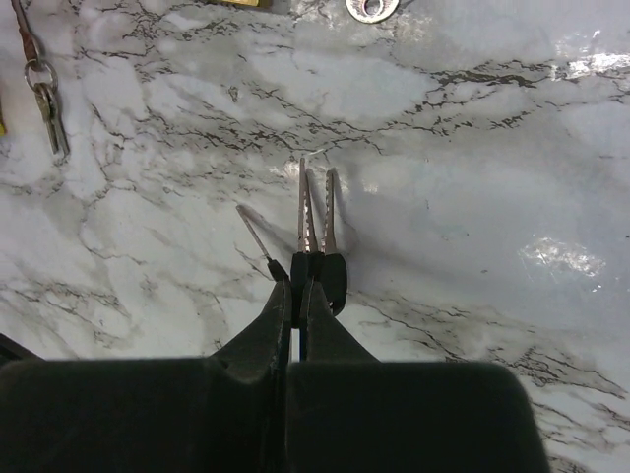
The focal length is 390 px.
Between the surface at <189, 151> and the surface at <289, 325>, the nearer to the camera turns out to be the surface at <289, 325>.
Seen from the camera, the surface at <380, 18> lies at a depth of 0.140 metres.
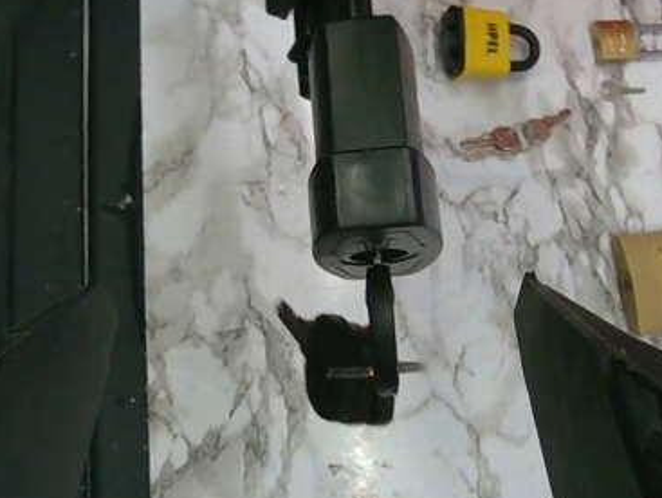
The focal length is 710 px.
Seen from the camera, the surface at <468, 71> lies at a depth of 0.457 metres.
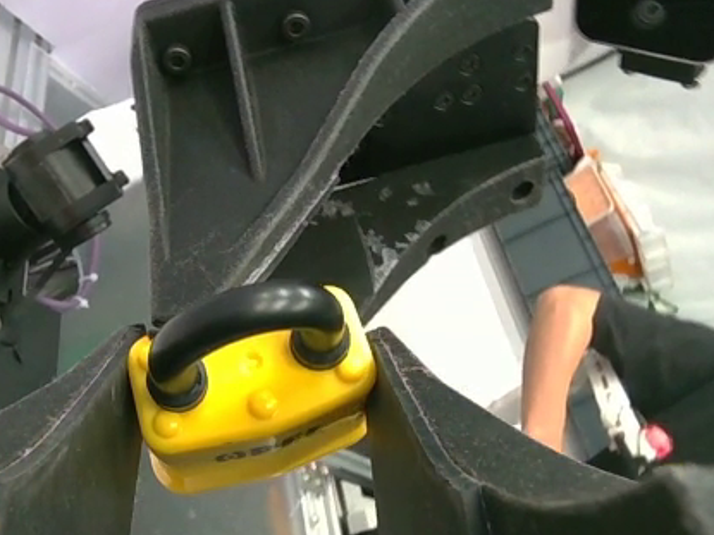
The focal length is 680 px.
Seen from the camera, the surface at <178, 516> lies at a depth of 0.061 metres.
